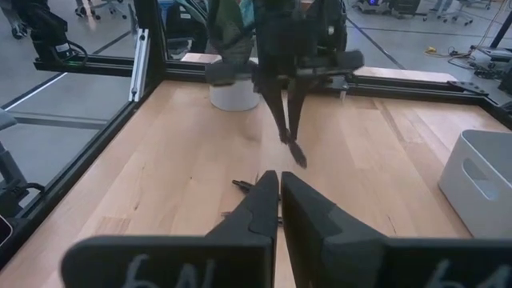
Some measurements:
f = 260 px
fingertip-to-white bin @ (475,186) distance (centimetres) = 30.7
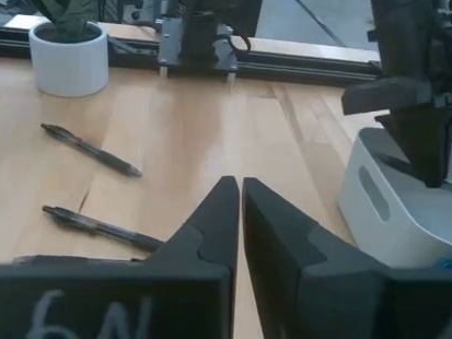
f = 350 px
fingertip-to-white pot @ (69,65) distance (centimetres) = 39.8
